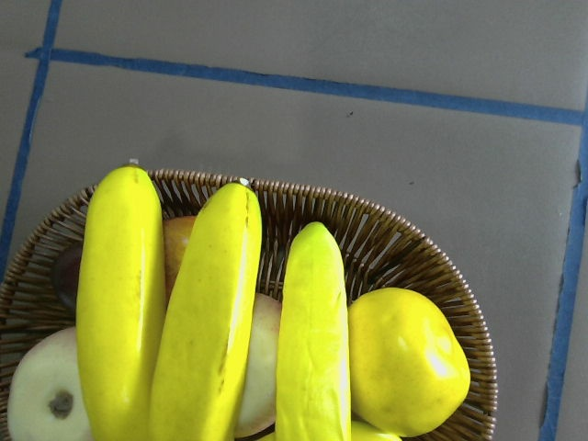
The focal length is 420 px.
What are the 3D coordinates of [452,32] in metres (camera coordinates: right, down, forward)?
(0.110, -0.130, 0.296)

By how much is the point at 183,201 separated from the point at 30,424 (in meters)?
0.149

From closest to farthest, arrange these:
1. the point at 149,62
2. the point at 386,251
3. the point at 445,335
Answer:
1. the point at 445,335
2. the point at 386,251
3. the point at 149,62

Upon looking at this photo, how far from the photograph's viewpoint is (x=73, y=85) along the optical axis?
1.071 feet

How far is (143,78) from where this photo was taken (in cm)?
32.0

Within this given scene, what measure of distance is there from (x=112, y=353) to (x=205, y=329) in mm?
46

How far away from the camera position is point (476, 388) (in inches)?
9.53

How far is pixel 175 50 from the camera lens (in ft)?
1.046

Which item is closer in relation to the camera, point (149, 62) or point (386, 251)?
point (386, 251)

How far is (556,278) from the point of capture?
27.9 centimetres

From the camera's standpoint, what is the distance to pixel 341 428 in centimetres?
18.9

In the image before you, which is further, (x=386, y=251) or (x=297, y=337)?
(x=386, y=251)

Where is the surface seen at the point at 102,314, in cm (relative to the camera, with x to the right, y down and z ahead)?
(-9.2, 4.6, 20.3)

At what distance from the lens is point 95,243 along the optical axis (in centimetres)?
21.4

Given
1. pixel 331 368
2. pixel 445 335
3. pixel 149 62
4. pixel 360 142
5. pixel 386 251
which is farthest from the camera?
pixel 149 62

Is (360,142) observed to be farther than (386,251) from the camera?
Yes

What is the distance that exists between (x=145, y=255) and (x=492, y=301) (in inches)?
8.70

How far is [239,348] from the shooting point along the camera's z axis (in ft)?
0.649

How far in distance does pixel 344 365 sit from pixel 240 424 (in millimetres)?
64

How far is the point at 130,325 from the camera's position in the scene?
202 millimetres

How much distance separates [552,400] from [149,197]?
0.925 ft

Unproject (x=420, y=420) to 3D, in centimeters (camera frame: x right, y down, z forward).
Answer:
(6.2, 10.0, 21.0)
